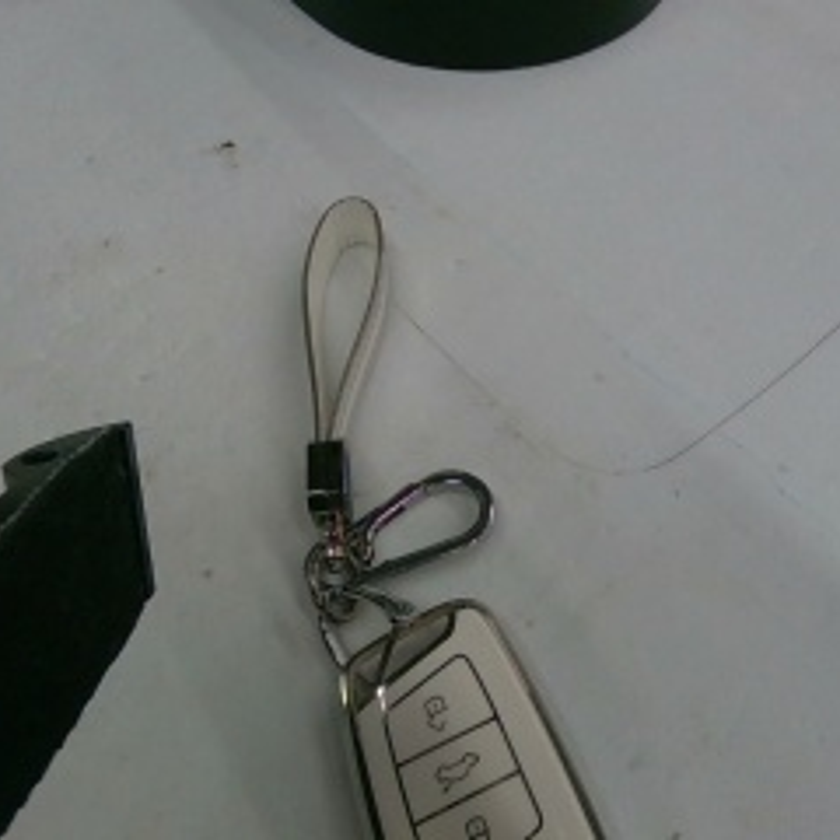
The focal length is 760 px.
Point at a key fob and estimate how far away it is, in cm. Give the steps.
Position in the image: (463, 761)
Endpoints: (362, 797), (541, 710)
Span in pixels = √((541 − 362)² + (797 − 710)²) = 199 px
Real span ≈ 3.7 cm
Distance from the camera = focal length × real span ÷ span in pixels = 760 × 3.7 ÷ 199 = 14.1 cm
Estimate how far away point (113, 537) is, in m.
0.086
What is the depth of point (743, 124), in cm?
24.2
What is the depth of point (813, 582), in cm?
17.0
